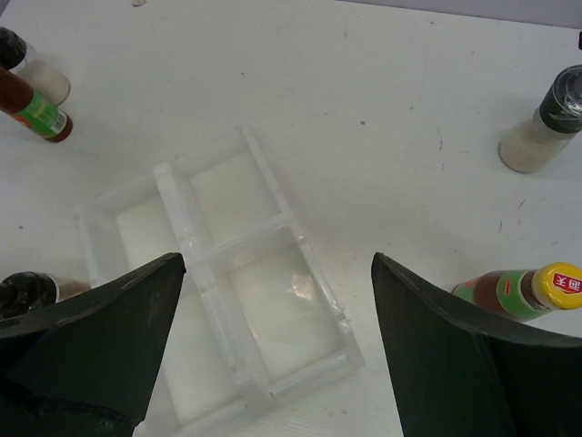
What's the depth to the point at (38, 223)? Answer in millimeters. Leave out the unit. -> 526
What is the direct line distance between the point at (402, 309) and the point at (346, 95)? Answer in millimeters. Leave out the unit. -> 472
Find which of the point at (33, 395) and the point at (402, 309) lies farther from the camera. -> point at (402, 309)
Which is the closer of the two, the point at (511, 131) or the point at (346, 95)? -> point at (511, 131)
What is the Euclidean distance between the point at (341, 136) and the point at (482, 91)? Answer in millimeters. Leave out the unit. -> 212
